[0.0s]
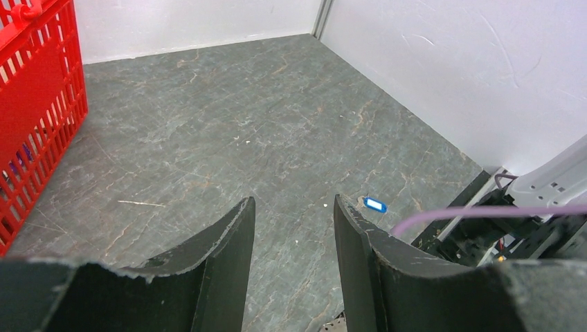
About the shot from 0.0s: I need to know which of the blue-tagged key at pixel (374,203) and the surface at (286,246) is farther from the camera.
The blue-tagged key at pixel (374,203).

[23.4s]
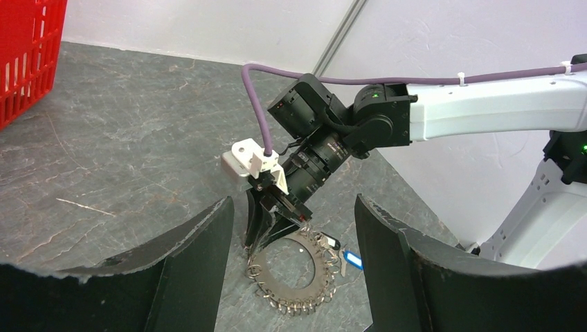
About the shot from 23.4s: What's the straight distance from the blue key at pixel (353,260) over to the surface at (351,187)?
20.0cm.

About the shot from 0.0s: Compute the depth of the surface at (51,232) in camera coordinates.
40.4cm.

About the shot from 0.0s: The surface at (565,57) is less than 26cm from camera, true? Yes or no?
No.

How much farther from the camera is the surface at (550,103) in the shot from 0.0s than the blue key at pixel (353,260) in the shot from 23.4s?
14.2cm.

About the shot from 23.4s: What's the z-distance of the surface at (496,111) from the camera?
31.3cm.

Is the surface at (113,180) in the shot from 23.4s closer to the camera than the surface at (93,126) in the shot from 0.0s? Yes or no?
Yes.

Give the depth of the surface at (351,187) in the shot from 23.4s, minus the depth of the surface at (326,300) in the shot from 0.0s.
24.8cm.

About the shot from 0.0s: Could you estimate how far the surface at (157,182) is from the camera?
49.7cm.

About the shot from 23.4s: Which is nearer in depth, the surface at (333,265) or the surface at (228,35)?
The surface at (333,265).

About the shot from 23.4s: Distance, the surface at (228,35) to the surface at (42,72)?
45.4cm.

